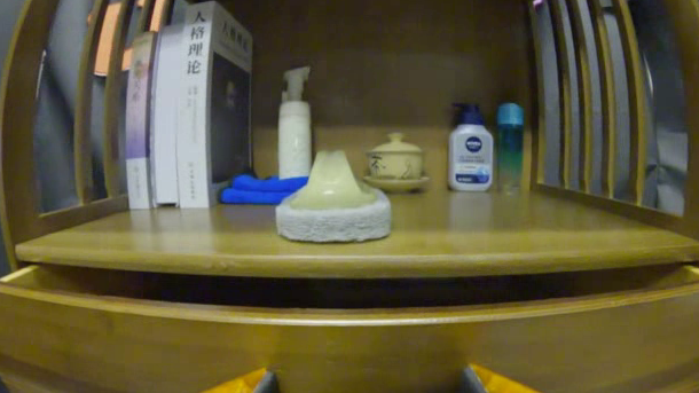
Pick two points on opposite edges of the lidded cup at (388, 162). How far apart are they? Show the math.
Actual size ≈ 7.1 cm
Endpoints: (367, 162), (424, 162)
Size in the image = 424 - 367 = 57 px
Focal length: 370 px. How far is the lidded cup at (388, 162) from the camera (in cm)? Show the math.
Depth = focal length × actual size / size in the image = 370 × 7.1 / 57 = 46.1 cm
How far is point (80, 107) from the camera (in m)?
0.26
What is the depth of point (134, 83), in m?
0.32
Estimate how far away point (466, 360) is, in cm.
14.2
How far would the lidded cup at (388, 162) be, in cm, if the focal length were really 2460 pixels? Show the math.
Depth = focal length × actual size / size in the image = 2460 × 7.1 / 57 = 306.4 cm
